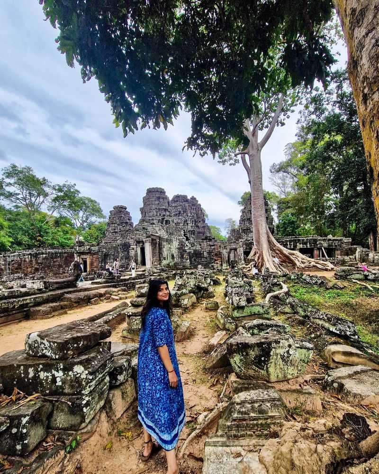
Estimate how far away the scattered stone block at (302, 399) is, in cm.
180.3
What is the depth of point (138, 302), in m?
4.54
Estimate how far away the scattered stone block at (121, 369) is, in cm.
217.0
